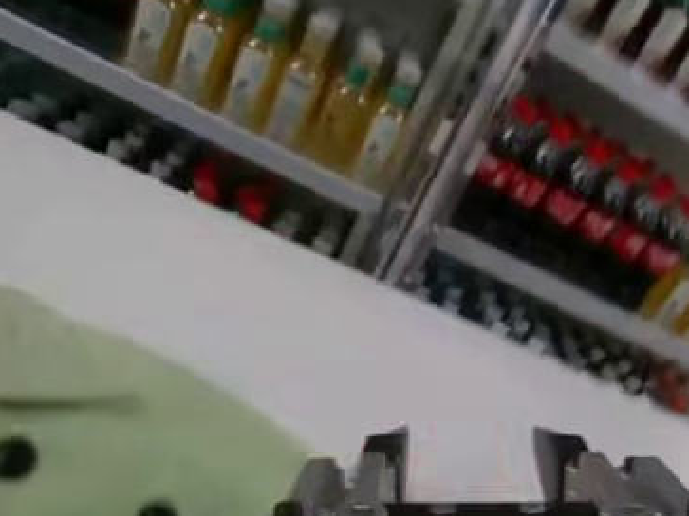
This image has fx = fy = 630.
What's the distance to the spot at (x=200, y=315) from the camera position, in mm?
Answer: 407 millimeters or so.
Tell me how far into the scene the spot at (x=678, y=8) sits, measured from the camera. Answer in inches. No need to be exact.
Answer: 37 inches.
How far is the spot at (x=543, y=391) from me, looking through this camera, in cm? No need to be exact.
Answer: About 52 centimeters from the camera.
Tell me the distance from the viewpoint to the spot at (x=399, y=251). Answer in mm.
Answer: Close to 969 millimeters.
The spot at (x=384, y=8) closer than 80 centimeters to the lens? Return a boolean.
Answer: False
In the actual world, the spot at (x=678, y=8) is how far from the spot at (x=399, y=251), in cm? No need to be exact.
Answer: ~58 centimeters
